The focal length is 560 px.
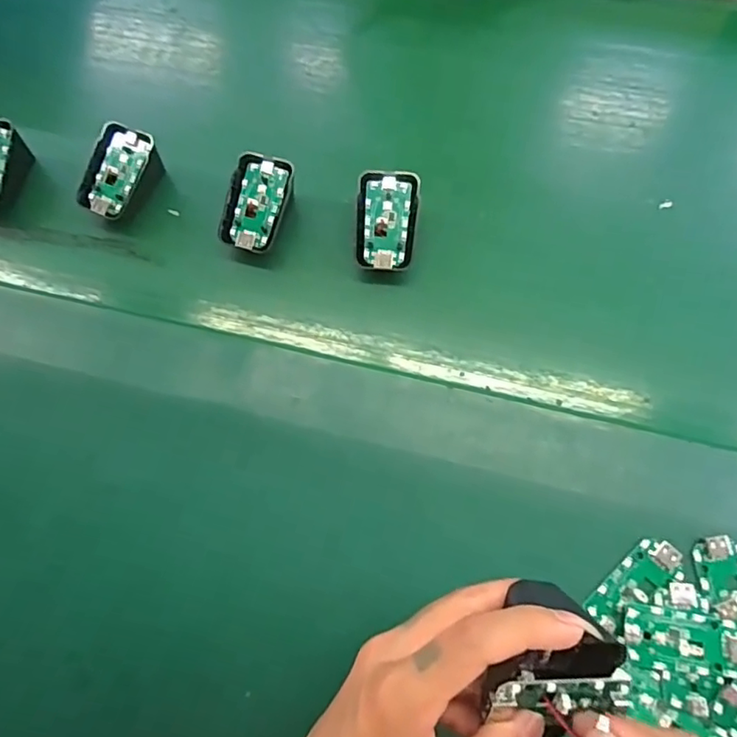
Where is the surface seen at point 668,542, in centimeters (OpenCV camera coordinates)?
(17.7, 10.2, 34.2)

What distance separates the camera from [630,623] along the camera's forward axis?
1.081ft

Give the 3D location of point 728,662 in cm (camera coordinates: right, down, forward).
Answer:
(19.6, 16.0, 31.8)

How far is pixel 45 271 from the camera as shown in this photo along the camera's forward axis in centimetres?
42.6

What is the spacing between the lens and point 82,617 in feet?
1.144

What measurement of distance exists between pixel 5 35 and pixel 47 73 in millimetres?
45

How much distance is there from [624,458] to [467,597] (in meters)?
0.157

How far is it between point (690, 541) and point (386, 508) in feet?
0.602

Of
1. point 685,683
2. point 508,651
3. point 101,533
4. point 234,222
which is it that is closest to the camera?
point 508,651

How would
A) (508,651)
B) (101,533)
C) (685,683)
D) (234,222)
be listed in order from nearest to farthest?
(508,651)
(685,683)
(101,533)
(234,222)

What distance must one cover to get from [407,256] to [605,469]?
192 mm

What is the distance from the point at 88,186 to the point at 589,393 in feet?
1.302

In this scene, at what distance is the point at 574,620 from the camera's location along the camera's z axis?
0.757 feet

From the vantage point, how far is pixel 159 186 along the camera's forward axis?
440 mm

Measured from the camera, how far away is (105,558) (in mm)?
361

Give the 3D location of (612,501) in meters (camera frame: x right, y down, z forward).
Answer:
(0.150, 0.081, 0.353)

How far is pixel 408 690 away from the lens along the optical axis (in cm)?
22.3

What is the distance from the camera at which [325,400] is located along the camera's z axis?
377 millimetres

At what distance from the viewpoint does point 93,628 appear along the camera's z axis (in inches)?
13.70

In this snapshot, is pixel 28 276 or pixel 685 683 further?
pixel 28 276

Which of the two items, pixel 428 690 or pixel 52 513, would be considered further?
pixel 52 513

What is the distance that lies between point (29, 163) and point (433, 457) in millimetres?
399

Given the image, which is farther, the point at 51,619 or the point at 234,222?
the point at 234,222
